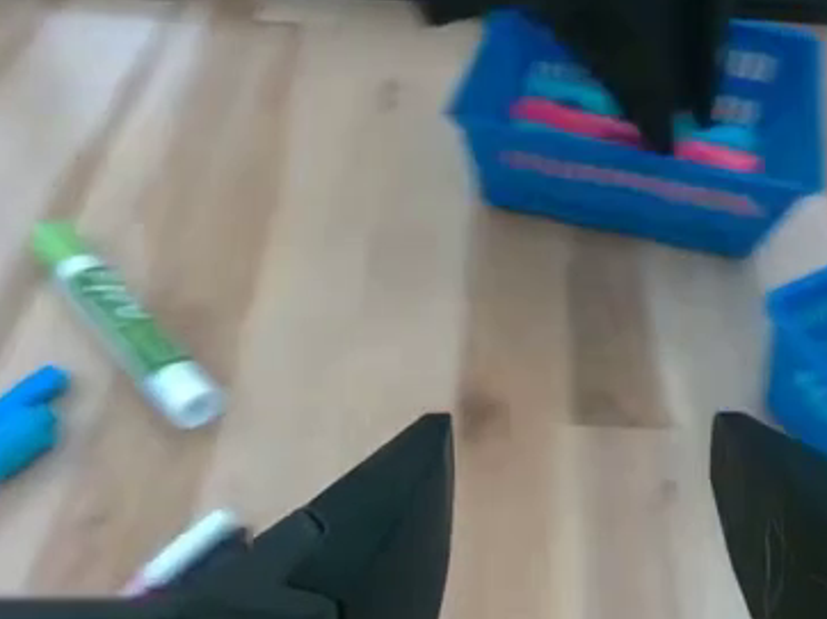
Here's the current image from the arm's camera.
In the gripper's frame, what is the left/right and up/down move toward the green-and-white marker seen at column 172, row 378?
Left: 13.2cm; down: 5.9cm.
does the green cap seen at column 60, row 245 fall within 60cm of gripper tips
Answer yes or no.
Yes.
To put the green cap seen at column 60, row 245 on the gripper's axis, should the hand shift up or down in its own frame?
Down.
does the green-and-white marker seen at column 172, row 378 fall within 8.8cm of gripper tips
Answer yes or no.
No.
